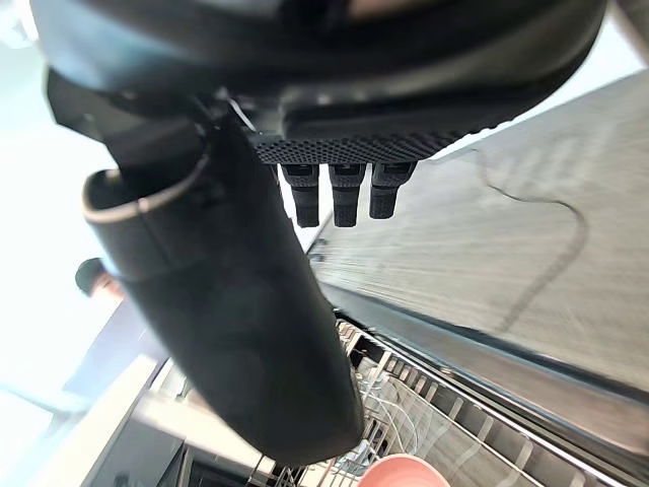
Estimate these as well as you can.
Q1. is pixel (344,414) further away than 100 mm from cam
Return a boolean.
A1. False

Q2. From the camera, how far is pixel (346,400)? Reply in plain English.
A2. The depth of pixel (346,400) is 66 mm.

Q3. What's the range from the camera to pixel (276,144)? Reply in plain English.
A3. From where the picture was taken, pixel (276,144) is about 80 mm away.

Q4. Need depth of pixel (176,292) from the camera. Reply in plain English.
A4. Looking through the camera, pixel (176,292) is about 49 mm away.

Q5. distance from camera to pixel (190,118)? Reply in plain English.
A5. Pixel (190,118) appears at a camera distance of 46 mm.

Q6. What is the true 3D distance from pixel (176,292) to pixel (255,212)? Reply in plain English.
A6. As the crow flies, pixel (176,292) to pixel (255,212) is 18 mm.

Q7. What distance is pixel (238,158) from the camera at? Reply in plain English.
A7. From the look of it, pixel (238,158) is 50 mm from the camera.

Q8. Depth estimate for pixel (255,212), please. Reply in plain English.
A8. In camera coordinates, pixel (255,212) has a depth of 51 mm.

